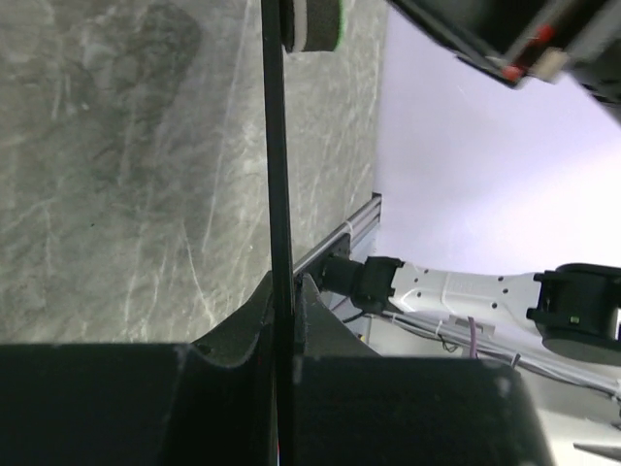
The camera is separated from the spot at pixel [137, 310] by 0.328m.
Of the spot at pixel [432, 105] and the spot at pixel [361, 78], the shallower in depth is the spot at pixel [361, 78].
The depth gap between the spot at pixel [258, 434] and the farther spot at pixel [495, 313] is 0.392m.
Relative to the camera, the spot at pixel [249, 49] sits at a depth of 0.377m.
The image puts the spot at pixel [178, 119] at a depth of 0.319m.
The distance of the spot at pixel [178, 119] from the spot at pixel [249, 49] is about 0.117m.
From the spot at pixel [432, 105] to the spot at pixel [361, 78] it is 0.191m.
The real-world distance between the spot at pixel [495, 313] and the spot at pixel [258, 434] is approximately 0.461m.
